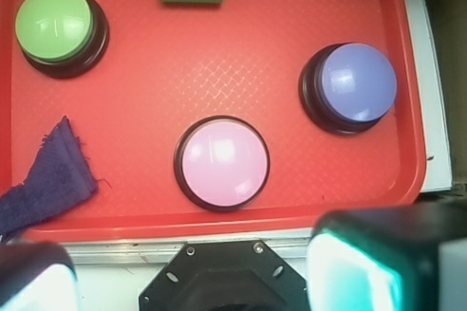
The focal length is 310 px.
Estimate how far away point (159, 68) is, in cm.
30.2
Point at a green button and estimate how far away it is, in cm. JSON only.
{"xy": [57, 27], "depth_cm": 27.4}
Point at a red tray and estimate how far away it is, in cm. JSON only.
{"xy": [148, 78], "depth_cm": 30.1}
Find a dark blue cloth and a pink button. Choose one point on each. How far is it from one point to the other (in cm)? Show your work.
Dark blue cloth: pixel (44, 181), depth ≈ 28.3 cm
Pink button: pixel (223, 161), depth ≈ 26.8 cm
Difference across the image ≈ 16.4 cm
Depth difference = 28.3 − 26.8 = 1.5 cm
Straight-line distance = √(difference across the image² + depth difference²) = √(16.4² + 1.5²) = 16.5 cm
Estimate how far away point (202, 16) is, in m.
0.308
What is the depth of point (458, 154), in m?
0.302
